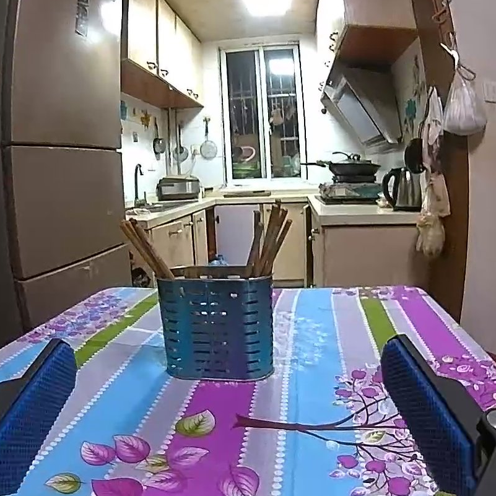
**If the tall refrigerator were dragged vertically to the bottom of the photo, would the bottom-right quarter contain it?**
no

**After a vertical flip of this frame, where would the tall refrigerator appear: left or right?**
left

